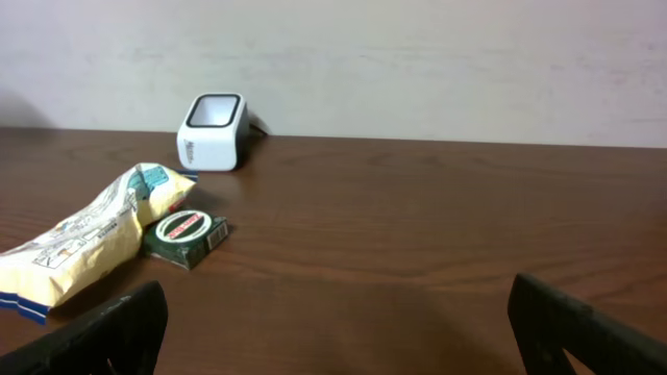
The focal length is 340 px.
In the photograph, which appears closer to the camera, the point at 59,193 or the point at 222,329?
the point at 222,329

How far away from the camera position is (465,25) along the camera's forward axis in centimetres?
49.3

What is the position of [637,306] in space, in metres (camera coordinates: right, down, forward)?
(0.260, 0.102, 0.284)

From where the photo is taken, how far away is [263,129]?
0.626 m

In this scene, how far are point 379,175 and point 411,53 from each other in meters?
0.201

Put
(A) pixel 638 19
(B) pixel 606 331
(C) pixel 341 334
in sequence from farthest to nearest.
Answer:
(A) pixel 638 19 → (C) pixel 341 334 → (B) pixel 606 331

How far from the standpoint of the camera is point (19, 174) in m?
0.521

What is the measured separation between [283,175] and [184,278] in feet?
0.696

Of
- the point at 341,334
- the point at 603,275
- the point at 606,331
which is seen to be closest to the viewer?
the point at 606,331

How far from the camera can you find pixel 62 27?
575mm

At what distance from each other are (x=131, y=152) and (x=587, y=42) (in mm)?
734

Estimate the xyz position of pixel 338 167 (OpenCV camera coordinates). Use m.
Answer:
(0.012, -0.029, 0.514)

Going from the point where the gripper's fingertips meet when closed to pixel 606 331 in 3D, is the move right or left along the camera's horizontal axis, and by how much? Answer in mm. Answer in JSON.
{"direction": "right", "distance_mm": 51}

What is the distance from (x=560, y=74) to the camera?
0.510 m

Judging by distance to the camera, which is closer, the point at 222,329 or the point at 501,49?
the point at 222,329

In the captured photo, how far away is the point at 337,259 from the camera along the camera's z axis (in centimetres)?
34.4

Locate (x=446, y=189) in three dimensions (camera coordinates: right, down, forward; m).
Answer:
(0.156, 0.004, 0.453)

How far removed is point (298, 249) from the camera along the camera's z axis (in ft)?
1.176

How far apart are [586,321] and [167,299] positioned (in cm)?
32.0

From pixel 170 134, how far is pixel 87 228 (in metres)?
0.358

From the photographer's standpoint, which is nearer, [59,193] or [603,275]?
[603,275]

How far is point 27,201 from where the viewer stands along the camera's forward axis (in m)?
0.455

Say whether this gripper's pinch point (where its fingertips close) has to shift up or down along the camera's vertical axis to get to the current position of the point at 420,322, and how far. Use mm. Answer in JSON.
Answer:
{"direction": "down", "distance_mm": 77}

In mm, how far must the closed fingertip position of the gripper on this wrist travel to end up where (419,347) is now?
198

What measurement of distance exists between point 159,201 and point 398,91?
0.393 metres

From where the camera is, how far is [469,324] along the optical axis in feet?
0.899

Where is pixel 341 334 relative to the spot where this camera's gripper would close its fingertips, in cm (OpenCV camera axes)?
(0.9, 8.4, 17.5)
